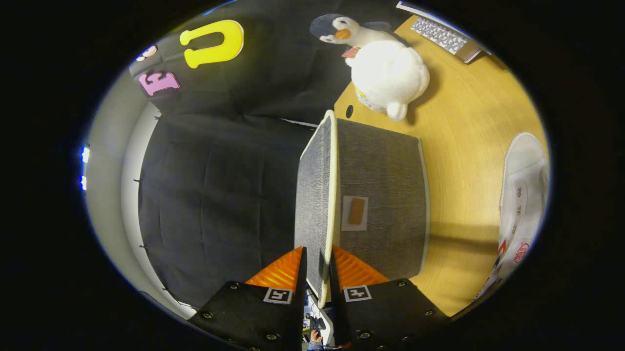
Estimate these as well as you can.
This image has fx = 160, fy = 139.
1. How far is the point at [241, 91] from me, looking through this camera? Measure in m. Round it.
Looks like 0.65 m.
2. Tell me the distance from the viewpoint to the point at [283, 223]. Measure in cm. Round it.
Maybe 93 cm.
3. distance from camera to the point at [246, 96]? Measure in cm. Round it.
71 cm from the camera.
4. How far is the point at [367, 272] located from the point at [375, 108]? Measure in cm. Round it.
Estimated: 32 cm.
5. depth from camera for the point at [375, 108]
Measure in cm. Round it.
Roughly 28 cm from the viewpoint.
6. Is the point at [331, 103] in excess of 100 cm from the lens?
no
